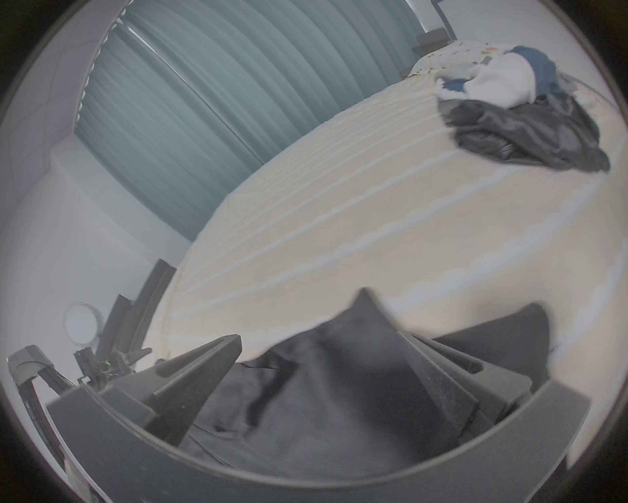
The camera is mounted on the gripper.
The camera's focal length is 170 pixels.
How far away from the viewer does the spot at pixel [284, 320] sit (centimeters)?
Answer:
Around 18.0 cm
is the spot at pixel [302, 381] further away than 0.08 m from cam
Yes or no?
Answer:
Yes
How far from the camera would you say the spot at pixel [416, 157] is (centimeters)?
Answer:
Around 20.7 cm
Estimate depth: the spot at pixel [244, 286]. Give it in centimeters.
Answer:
Around 27.4 cm
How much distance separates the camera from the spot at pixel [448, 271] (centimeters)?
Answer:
Around 11.0 cm
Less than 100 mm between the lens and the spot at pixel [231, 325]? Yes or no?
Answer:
No
